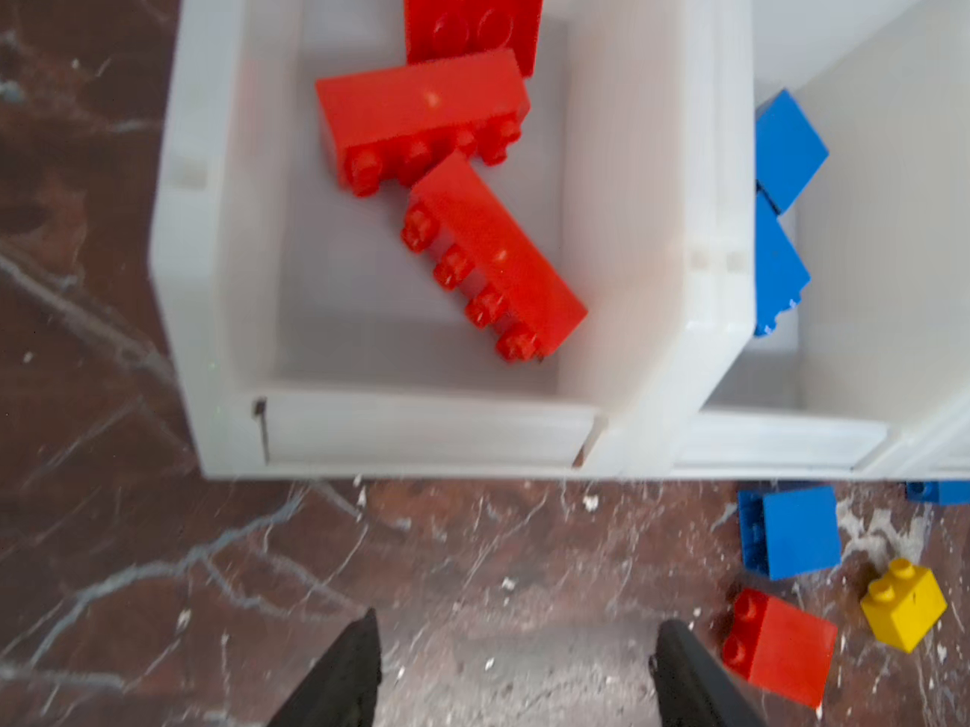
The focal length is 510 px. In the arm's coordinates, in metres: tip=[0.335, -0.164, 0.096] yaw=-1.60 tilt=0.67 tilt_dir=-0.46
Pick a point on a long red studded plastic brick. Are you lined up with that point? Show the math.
Long red studded plastic brick: at (462, 226)
Where the gripper would land if it went straight down: (431, 552)
Gap right in the image ≈ 0.001 m
Gap up in the image ≈ 0.097 m
Image right, in the arm's axes = (cos(yaw), sin(yaw)) = (cos(-1.60), sin(-1.60)) = (-0.029, -1.000)
Image up, in the arm's axes = (-sin(yaw), cos(yaw)) = (1.000, -0.029)
Move = gap right × image right + gap up × image up = 0.001 × (-0.029, -1.000) + 0.097 × (1.000, -0.029) = (0.097, -0.004) m
Target = tip + move = (0.335, -0.164) + (0.097, -0.004) = (0.432, -0.168) m
Length of the move = √(0.097² + (-0.004)²) = 0.097 m
Lined up (within 0.02 m)? 0.097 ≥ 0.02, so no
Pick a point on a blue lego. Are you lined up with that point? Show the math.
Blue lego: at (785, 521)
Where the gripper would land if it went straight down: (431, 552)
Gap right in the image ≈ 0.142 m
Gap up in the image ≈ 0.005 m
Image right, in the arm's axes = (cos(yaw), sin(yaw)) = (cos(-1.60), sin(-1.60)) = (-0.029, -1.000)
Image up, in the arm's axes = (-sin(yaw), cos(yaw)) = (1.000, -0.029)
Move = gap right × image right + gap up × image up = 0.142 × (-0.029, -1.000) + 0.005 × (1.000, -0.029) = (0.001, -0.142) m
Target = tip + move = (0.335, -0.164) + (0.001, -0.142) = (0.336, -0.306) m
Length of the move = √(0.001² + (-0.142)²) = 0.142 m
Lined up (within 0.02 m)? 0.142 ≥ 0.02, so no
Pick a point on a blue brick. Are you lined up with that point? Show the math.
Blue brick: at (960, 493)
Where the gripper would land if it went straight down: (431, 552)
Gap right in the image ≈ 0.250 m
Gap up in the image ≈ 0.011 m
Image right, in the arm's axes = (cos(yaw), sin(yaw)) = (cos(-1.60), sin(-1.60)) = (-0.029, -1.000)
Image up, in the arm's axes = (-sin(yaw), cos(yaw)) = (1.000, -0.029)
Move = gap right × image right + gap up × image up = 0.250 × (-0.029, -1.000) + 0.011 × (1.000, -0.029) = (0.004, -0.250) m
Target = tip + move = (0.335, -0.164) + (0.004, -0.250) = (0.339, -0.414) m
Length of the move = √(0.004² + (-0.250)²) = 0.250 m
Lined up (within 0.02 m)? 0.250 ≥ 0.02, so no
